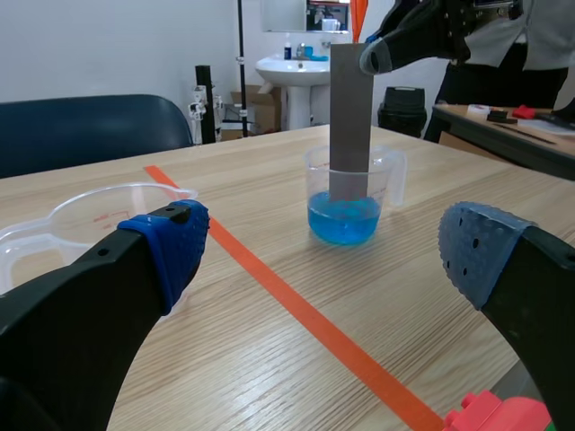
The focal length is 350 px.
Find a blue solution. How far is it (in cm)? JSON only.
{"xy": [340, 222], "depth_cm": 35.6}
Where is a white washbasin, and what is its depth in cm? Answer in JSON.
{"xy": [280, 72], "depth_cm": 242.6}
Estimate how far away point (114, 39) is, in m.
1.90
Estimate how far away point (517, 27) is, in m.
1.13
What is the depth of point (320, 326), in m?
0.27
